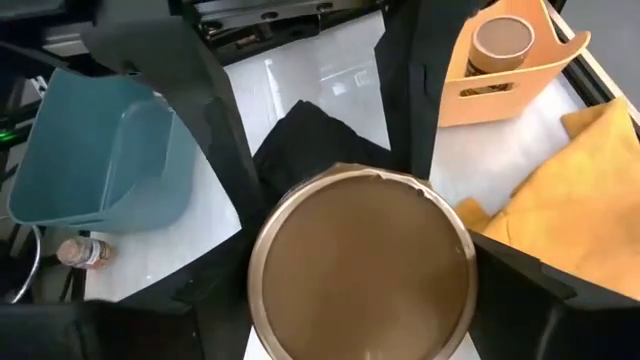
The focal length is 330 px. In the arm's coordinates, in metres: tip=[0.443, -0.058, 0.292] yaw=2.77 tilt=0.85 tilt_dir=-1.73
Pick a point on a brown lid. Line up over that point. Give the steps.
Brown lid: at (361, 270)
Where the gripper would land: (355, 236)
Gap right in the picture ≈ 0.004 m
Gap up in the picture ≈ -0.015 m
Picture right, in the arm's axes = (cos(yaw), sin(yaw)) = (cos(2.77), sin(2.77)) = (-0.932, 0.363)
Picture up, in the arm's axes = (-sin(yaw), cos(yaw)) = (-0.363, -0.932)
Move = gap right × picture right + gap up × picture up = 0.004 × (-0.932, 0.363) + (-0.015) × (-0.363, -0.932) = (0.002, 0.015) m
New position = tip + move = (0.443, -0.058) + (0.002, 0.015) = (0.445, -0.043) m
Length of the move = √(0.002² + 0.015²) = 0.015 m
Lined up already (within 0.02 m)? 0.015 < 0.02, so yes
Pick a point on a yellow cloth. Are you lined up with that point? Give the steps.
Yellow cloth: at (570, 200)
Where the gripper would land: (355, 236)
Gap right in the picture ≈ 0.191 m
Gap up in the picture ≈ 0.100 m
Picture right, in the arm's axes = (cos(yaw), sin(yaw)) = (cos(2.77), sin(2.77)) = (-0.932, 0.363)
Picture up, in the arm's axes = (-sin(yaw), cos(yaw)) = (-0.363, -0.932)
Move = gap right × picture right + gap up × picture up = 0.191 × (-0.932, 0.363) + 0.100 × (-0.363, -0.932) = (-0.214, -0.024) m
New position = tip + move = (0.443, -0.058) + (-0.214, -0.024) = (0.229, -0.082) m
Length of the move = √((-0.214)² + (-0.024)²) = 0.215 m
Lined up (within 0.02 m)? 0.215 ≥ 0.02, so no
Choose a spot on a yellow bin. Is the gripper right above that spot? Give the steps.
Yellow bin: at (500, 85)
Where the gripper would land: (355, 236)
Gap right in the picture ≈ 0.138 m
Gap up in the picture ≈ 0.220 m
Picture right, in the arm's axes = (cos(yaw), sin(yaw)) = (cos(2.77), sin(2.77)) = (-0.932, 0.363)
Picture up, in the arm's axes = (-sin(yaw), cos(yaw)) = (-0.363, -0.932)
Move = gap right × picture right + gap up × picture up = 0.138 × (-0.932, 0.363) + 0.220 × (-0.363, -0.932) = (-0.208, -0.155) m
New position = tip + move = (0.443, -0.058) + (-0.208, -0.155) = (0.235, -0.213) m
Length of the move = √((-0.208)² + (-0.155)²) = 0.259 m
Lined up (within 0.02 m)? 0.259 ≥ 0.02, so no
